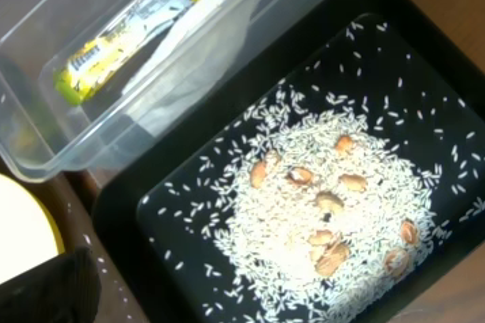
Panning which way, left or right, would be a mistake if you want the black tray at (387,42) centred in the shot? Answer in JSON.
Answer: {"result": "left"}
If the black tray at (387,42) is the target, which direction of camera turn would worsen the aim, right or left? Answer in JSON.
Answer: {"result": "left"}
